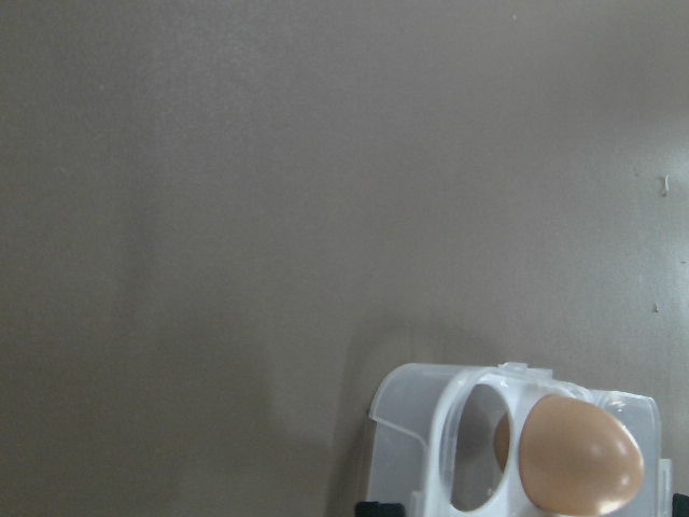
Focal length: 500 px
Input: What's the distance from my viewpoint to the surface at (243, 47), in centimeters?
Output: 15.8 cm.
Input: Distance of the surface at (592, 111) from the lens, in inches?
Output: 12.5 in.
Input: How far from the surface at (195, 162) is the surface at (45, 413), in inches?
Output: 3.0 in.
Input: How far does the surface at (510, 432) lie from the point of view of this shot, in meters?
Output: 0.183 m.
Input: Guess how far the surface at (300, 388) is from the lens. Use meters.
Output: 0.163 m.
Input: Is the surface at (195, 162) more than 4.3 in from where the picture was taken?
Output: Yes.
